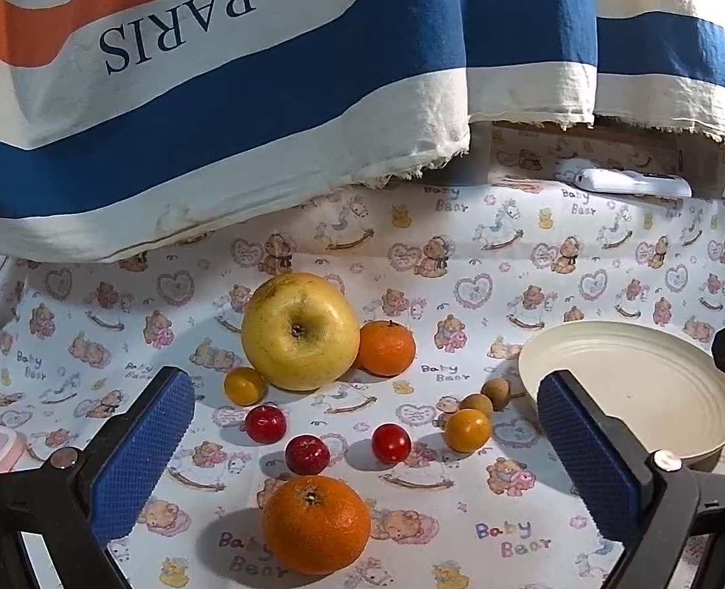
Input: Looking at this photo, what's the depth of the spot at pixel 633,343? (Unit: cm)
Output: approximately 32 centimetres
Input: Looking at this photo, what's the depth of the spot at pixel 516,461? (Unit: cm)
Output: approximately 23 centimetres
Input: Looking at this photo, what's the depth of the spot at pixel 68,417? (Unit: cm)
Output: approximately 26 centimetres
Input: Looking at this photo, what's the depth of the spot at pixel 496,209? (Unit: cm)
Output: approximately 33 centimetres
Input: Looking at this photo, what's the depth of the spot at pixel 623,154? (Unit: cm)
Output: approximately 44 centimetres
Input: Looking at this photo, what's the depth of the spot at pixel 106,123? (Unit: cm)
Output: approximately 24 centimetres
